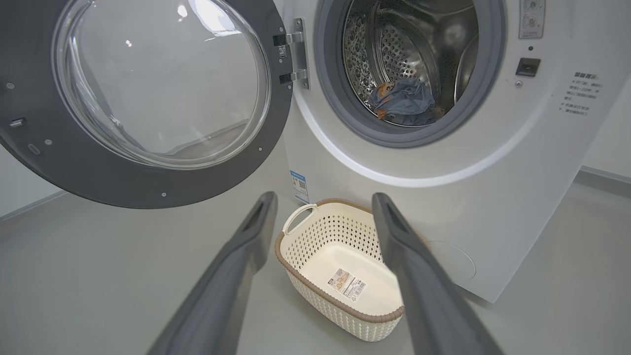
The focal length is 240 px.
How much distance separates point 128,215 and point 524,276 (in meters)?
1.129

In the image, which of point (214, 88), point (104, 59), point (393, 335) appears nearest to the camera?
point (104, 59)

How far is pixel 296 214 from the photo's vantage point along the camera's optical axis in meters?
0.534

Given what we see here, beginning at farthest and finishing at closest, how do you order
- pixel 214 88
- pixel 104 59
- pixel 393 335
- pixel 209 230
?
pixel 209 230
pixel 393 335
pixel 214 88
pixel 104 59

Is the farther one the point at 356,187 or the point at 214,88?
the point at 356,187

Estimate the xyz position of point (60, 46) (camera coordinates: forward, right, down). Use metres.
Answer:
(0.249, -0.282, -0.146)

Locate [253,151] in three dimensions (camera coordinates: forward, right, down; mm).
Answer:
(488, -122, -53)

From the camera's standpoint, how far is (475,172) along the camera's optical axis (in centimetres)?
36.5

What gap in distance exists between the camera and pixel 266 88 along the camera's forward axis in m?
0.432

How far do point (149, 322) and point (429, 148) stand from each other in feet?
2.148

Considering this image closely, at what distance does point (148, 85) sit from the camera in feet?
1.037

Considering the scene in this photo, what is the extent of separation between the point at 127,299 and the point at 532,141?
0.813 metres

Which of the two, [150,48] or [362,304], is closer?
[150,48]

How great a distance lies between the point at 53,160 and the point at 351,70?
0.630 m

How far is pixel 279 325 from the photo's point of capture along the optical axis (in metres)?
0.486

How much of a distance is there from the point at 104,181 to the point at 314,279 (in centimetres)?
44.8

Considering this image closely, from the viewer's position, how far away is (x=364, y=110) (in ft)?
1.735

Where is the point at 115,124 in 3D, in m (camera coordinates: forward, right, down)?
(0.309, -0.262, -0.071)

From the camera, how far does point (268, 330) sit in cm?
48.0

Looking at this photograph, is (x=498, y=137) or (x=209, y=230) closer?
(x=498, y=137)

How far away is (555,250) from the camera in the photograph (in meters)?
0.569

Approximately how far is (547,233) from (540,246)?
60mm

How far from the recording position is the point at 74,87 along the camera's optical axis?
0.889ft
